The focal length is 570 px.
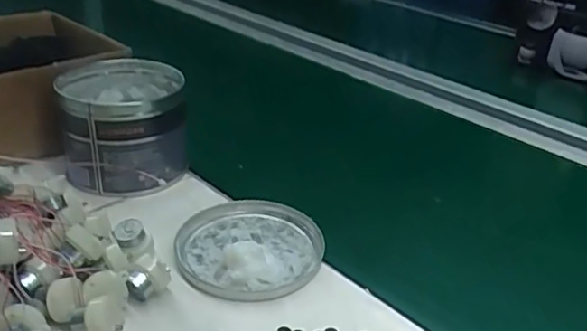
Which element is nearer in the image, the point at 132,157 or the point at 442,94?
the point at 132,157

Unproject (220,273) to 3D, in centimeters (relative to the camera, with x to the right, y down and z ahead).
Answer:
(-6.2, 9.1, 48.4)

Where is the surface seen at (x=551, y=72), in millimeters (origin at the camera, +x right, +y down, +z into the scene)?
(462, -166, 1024)

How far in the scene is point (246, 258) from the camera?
47.6 centimetres

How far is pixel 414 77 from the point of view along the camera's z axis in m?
0.929

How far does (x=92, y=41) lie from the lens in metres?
0.691

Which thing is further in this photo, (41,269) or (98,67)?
(98,67)

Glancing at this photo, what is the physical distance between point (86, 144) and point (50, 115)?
44 millimetres

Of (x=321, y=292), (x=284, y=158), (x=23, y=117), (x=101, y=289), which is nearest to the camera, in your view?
(x=101, y=289)

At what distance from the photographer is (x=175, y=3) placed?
1.221 meters

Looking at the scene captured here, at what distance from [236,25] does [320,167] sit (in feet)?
1.416

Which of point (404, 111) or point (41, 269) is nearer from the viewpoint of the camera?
point (41, 269)

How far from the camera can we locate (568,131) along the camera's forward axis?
76.3cm

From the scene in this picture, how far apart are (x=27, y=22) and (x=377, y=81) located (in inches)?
21.27

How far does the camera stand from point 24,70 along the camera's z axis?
565 millimetres

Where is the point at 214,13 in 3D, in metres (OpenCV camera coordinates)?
(-0.166, -0.320, 1.201)

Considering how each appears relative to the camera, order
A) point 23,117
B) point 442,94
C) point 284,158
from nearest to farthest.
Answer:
1. point 23,117
2. point 442,94
3. point 284,158

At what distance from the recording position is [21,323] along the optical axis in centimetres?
37.6

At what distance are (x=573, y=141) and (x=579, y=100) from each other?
0.998 feet

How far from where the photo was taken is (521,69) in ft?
3.532

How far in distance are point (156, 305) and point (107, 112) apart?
183mm

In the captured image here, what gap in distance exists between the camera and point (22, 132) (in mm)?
542
